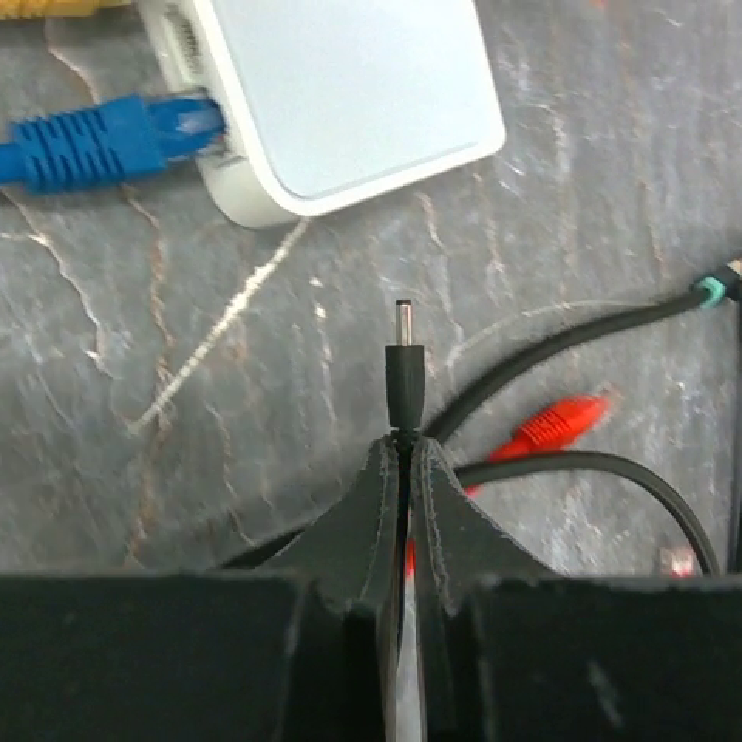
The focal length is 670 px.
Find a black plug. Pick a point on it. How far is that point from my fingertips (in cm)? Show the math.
Where the fingertips would meet: at (407, 450), depth ≈ 14.9 cm
Black plug: at (404, 356), depth ≈ 14.2 cm
Ahead = object depth - fingertip depth = 14.2 - 14.9 = -0.7 cm
Right of the fingertips ≈ -0.1 cm
Down from the fingertips ≈ -2.1 cm
Straight-line distance = sqrt(ahead^2 + right^2 + down^2) = sqrt((-0.7)^2 + (-0.1)^2 + (-2.1)^2) = 2.2 cm
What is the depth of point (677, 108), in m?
0.260
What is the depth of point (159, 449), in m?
0.135
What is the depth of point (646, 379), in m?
0.255
